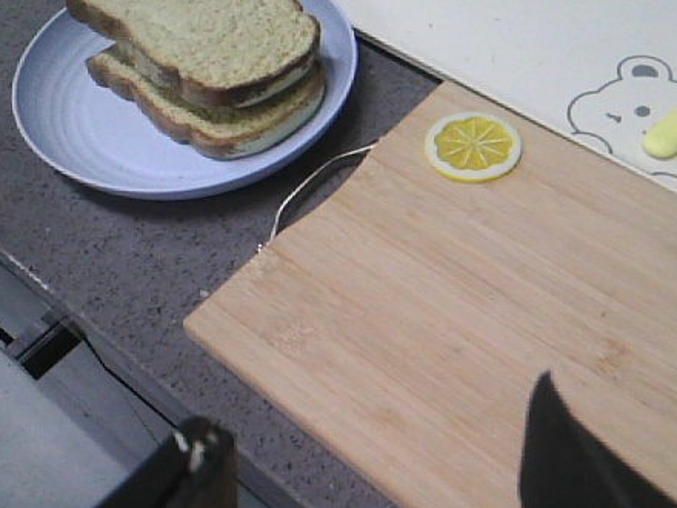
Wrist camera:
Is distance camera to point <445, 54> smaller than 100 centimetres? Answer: Yes.
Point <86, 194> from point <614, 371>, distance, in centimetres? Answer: 33.0 centimetres or so.
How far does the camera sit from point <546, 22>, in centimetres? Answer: I'd estimate 54.7 centimetres.
